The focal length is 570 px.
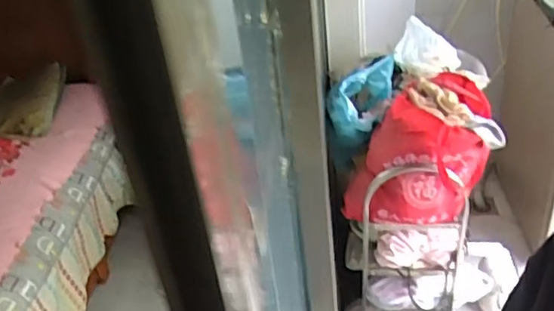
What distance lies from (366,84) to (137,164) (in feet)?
3.949

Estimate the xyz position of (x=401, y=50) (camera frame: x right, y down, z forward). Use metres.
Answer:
(0.316, -0.266, 1.459)

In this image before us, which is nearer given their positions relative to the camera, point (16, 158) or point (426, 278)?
point (426, 278)

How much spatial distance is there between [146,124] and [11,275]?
54.00 inches

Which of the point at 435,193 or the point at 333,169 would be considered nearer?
the point at 435,193

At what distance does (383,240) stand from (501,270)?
0.398 meters

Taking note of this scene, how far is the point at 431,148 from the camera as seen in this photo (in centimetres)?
121.0

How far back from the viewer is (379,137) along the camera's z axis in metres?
1.331

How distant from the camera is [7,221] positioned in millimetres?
1655

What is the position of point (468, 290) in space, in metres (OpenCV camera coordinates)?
(0.496, 0.349, 1.487)

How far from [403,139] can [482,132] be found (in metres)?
0.168

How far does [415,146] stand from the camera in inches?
48.71

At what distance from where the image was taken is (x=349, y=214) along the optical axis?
1.418m

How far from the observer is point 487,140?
1251 millimetres

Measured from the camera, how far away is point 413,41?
146.6 centimetres

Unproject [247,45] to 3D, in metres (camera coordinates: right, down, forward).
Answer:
(-0.033, -0.123, 0.642)

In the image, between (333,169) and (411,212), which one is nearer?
(411,212)

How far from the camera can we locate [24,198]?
1.712 meters

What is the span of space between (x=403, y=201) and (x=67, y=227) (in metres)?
1.011

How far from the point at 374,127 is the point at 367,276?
1.327 feet

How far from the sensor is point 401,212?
1295 millimetres

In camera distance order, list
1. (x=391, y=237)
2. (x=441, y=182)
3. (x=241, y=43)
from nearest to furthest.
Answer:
1. (x=241, y=43)
2. (x=441, y=182)
3. (x=391, y=237)

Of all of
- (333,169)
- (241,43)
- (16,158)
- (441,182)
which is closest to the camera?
(241,43)
